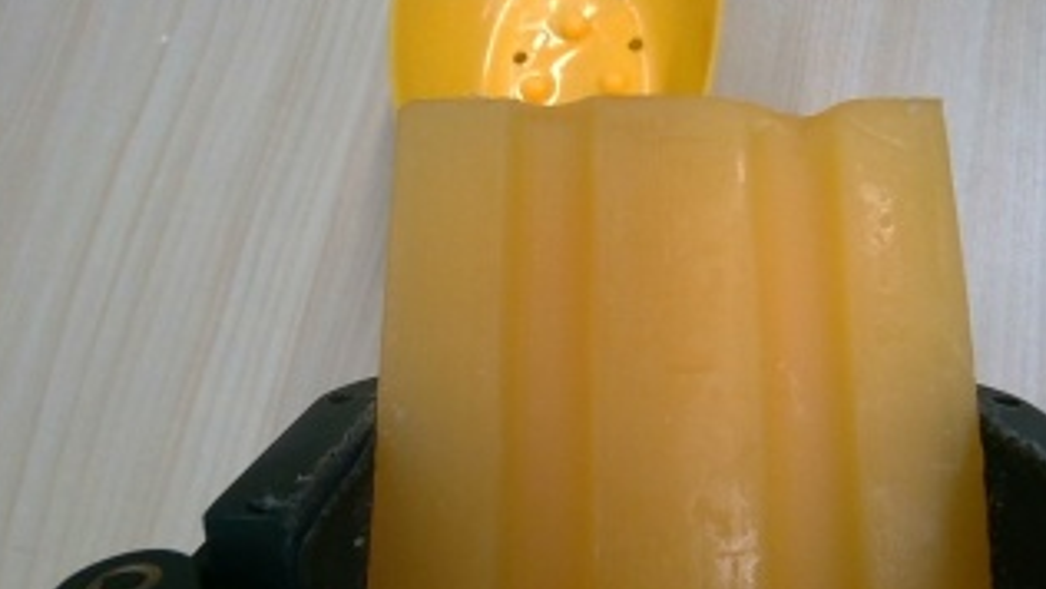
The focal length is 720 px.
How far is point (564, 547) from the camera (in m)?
0.076
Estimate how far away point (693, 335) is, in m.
0.078
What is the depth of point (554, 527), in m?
0.076
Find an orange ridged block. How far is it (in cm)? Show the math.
Location: (680, 541)
Edges: (379, 435), (974, 435)
Apparent size = 974 - 379 = 595 px
True size: about 6.6 cm
Depth = focal length * true size / apparent size = 720 * 6.6 / 595 = 8.0 cm
